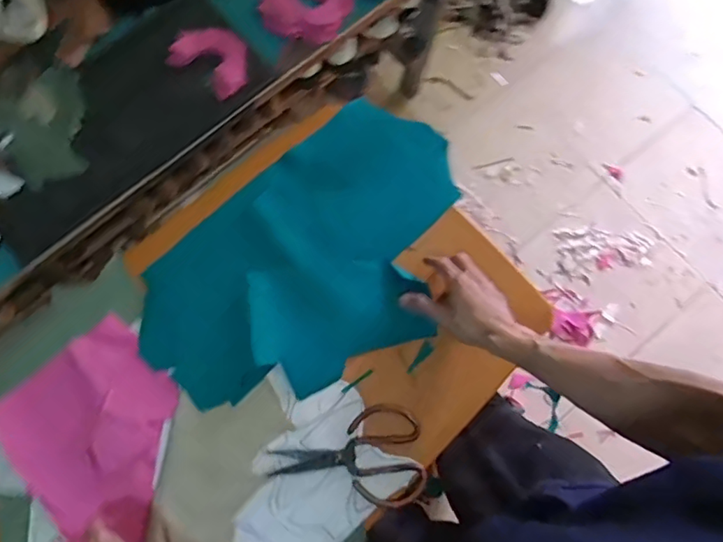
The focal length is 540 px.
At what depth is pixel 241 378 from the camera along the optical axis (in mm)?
695

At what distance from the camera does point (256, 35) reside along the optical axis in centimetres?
100.1

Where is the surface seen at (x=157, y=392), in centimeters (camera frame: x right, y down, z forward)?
(-26.9, 16.0, 69.3)

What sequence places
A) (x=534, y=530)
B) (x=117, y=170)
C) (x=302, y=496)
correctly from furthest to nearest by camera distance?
(x=117, y=170)
(x=302, y=496)
(x=534, y=530)

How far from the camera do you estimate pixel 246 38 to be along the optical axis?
1.002m

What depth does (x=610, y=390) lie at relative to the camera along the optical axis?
51.9 centimetres

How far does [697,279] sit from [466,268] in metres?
1.149

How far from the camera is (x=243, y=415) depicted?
2.265 ft

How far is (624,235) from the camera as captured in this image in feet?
5.206

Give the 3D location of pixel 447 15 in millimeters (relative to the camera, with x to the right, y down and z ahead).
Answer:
(270, -812, 1743)

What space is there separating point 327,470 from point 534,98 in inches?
53.73

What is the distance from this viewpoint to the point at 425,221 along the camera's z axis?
2.568 feet

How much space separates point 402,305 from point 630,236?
3.652 ft

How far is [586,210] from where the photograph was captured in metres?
1.597

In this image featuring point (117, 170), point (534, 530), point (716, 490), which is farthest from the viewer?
point (117, 170)

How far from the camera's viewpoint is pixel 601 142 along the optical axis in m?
1.635

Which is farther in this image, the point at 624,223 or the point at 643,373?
the point at 624,223

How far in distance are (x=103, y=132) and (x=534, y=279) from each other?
3.889 ft

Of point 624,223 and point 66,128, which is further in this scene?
point 624,223

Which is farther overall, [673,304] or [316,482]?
[673,304]

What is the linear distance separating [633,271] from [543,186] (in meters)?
0.338

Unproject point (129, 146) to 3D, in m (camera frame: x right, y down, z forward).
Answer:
(-0.552, -0.297, 1.248)

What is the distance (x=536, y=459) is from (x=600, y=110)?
1.265 m
